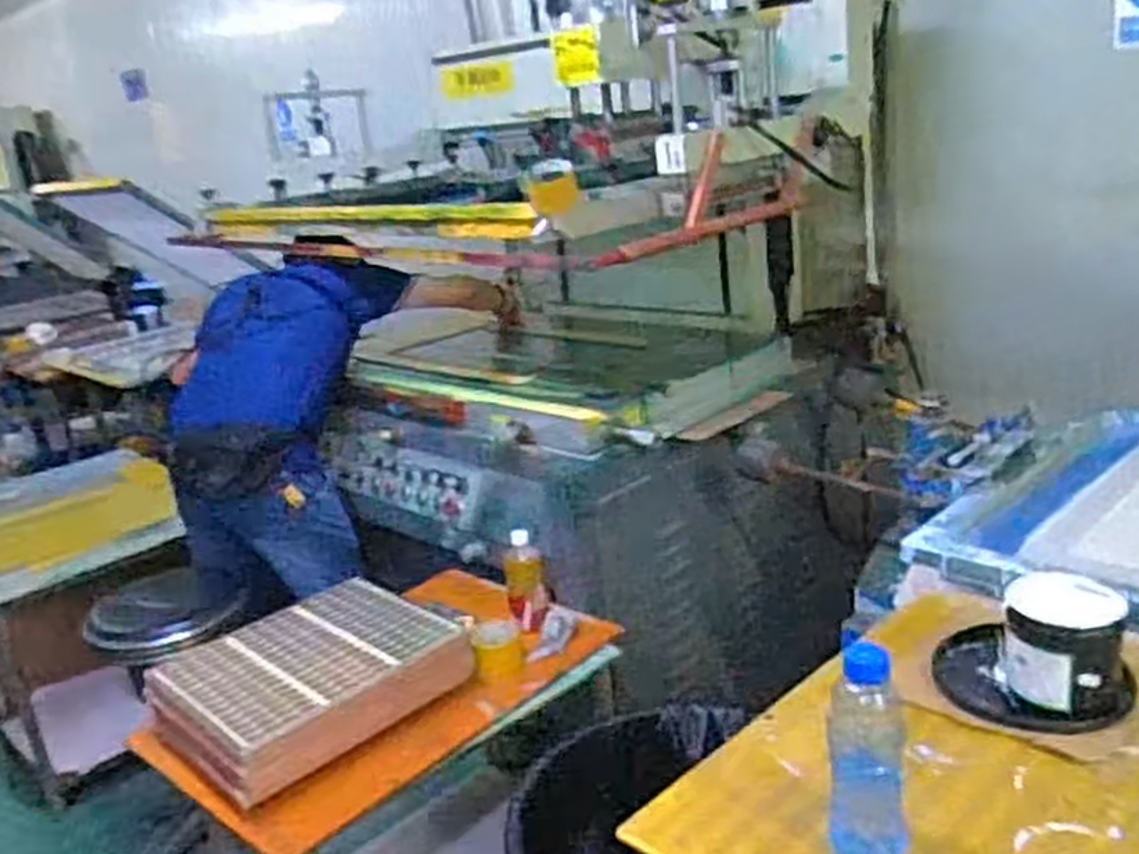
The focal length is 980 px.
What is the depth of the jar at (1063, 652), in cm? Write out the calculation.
Endpoints: (1063, 572), (1063, 714)
Physical size: about 16.0 cm
Size in pixels = 714 - 572 = 142 px
Depth = focal length * physical size / size in pixels = 980 * 16.0 / 142 = 110.4 cm
